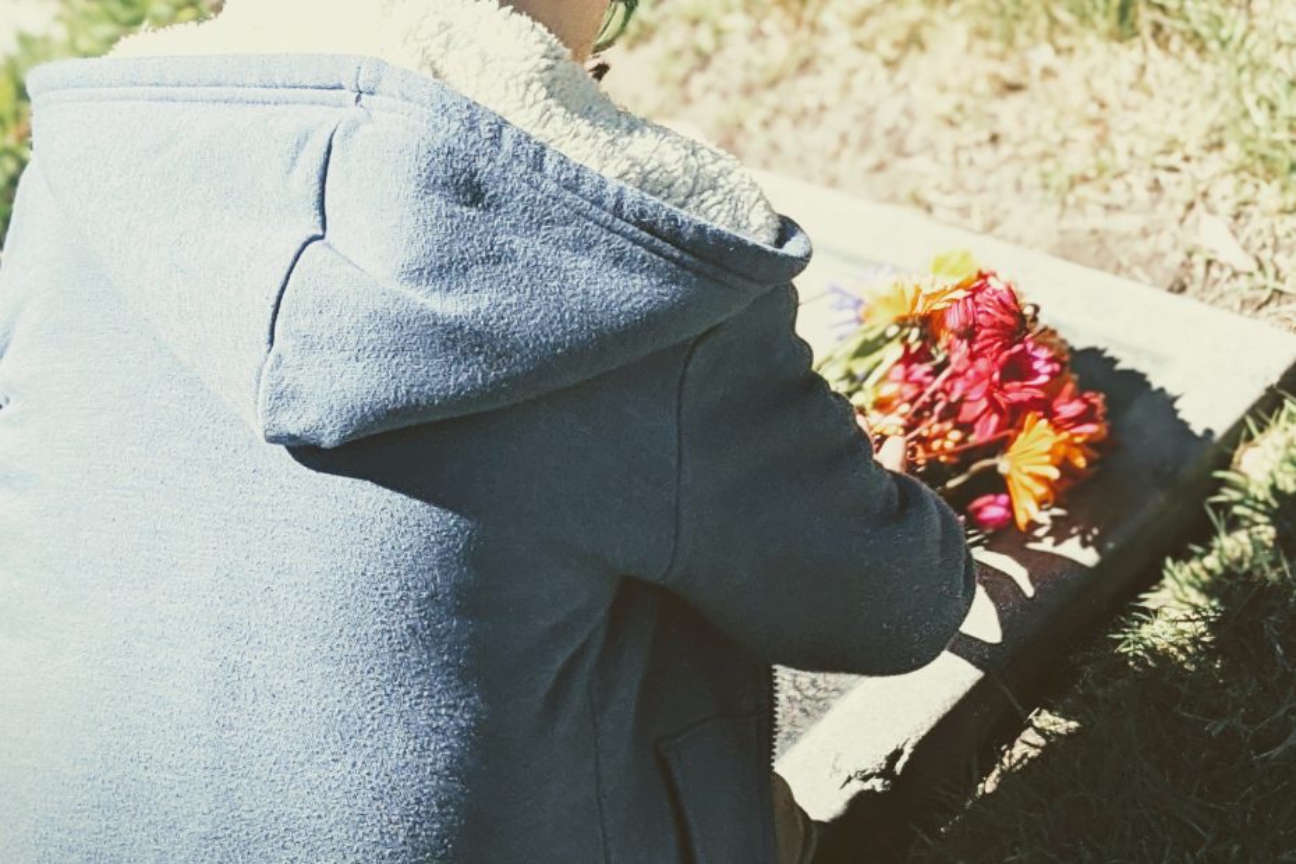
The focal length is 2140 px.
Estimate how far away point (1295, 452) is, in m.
1.690
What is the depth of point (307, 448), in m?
1.113
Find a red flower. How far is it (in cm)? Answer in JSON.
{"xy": [1004, 386], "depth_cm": 161.6}
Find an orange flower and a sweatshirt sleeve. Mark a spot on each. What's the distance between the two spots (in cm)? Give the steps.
Orange flower: at (1038, 466), depth: about 161.6 cm
Sweatshirt sleeve: at (804, 513), depth: about 117.9 cm
Difference in the image plane: about 20.9 cm
Depth difference = 161.6 - 117.9 = 43.7 cm
Straight-line distance = sqrt(difference in the image plane^2 + depth difference^2) = sqrt(20.9^2 + 43.7^2) = 48.4 cm
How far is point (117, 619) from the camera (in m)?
1.144
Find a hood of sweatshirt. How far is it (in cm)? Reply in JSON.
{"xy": [369, 238], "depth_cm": 107.4}
